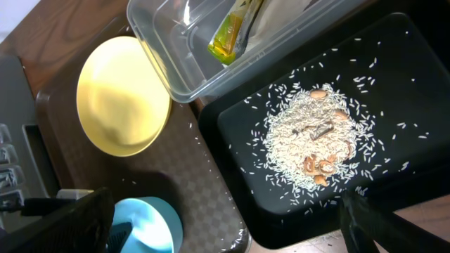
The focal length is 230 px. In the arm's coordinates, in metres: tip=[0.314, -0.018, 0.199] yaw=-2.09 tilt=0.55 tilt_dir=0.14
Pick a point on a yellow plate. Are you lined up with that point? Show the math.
Yellow plate: pixel (124, 100)
Spot straight below the gripper: (280, 153)
Error right in the picture ≈ -0.249 m
Error up in the picture ≈ 0.073 m
Picture right, in the arm's axes = (cos(yaw), sin(yaw)) = (cos(-2.09), sin(-2.09)) = (-0.496, -0.868)
Picture up, in the arm's axes = (-sin(yaw), cos(yaw)) = (0.868, -0.496)
Move = error right × picture right + error up × picture up = -0.249 × (-0.496, -0.868) + 0.073 × (0.868, -0.496) = (0.187, 0.180) m
New position = tip + move = (0.314, -0.018) + (0.187, 0.180) = (0.501, 0.162) m
Length of the move = √(0.187² + 0.180²) = 0.260 m
Lined up (within 0.02 m)? 0.260 ≥ 0.02, so no
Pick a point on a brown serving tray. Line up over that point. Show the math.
Brown serving tray: pixel (171, 173)
Spot straight below the gripper: (280, 153)
Error right in the picture ≈ -0.161 m
Error up in the picture ≈ -0.039 m
Picture right, in the arm's axes = (cos(yaw), sin(yaw)) = (cos(-2.09), sin(-2.09)) = (-0.496, -0.868)
Picture up, in the arm's axes = (-sin(yaw), cos(yaw)) = (0.868, -0.496)
Move = error right × picture right + error up × picture up = -0.161 × (-0.496, -0.868) + (-0.039) × (0.868, -0.496) = (0.046, 0.159) m
New position = tip + move = (0.314, -0.018) + (0.046, 0.159) = (0.360, 0.141) m
Length of the move = √(0.046² + 0.159²) = 0.166 m
Already lined up (within 0.02 m)? 0.166 ≥ 0.02, so no
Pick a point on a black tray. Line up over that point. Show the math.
Black tray: pixel (416, 104)
Spot straight below the gripper: (280, 153)
Error right in the picture ≈ 0.138 m
Error up in the picture ≈ 0.058 m
Picture right, in the arm's axes = (cos(yaw), sin(yaw)) = (cos(-2.09), sin(-2.09)) = (-0.496, -0.868)
Picture up, in the arm's axes = (-sin(yaw), cos(yaw)) = (0.868, -0.496)
Move = error right × picture right + error up × picture up = 0.138 × (-0.496, -0.868) + 0.058 × (0.868, -0.496) = (-0.018, -0.149) m
New position = tip + move = (0.314, -0.018) + (-0.018, -0.149) = (0.296, -0.167) m
Length of the move = √((-0.018)² + (-0.149)²) = 0.150 m
Already lined up (within 0.02 m)? 0.150 ≥ 0.02, so no
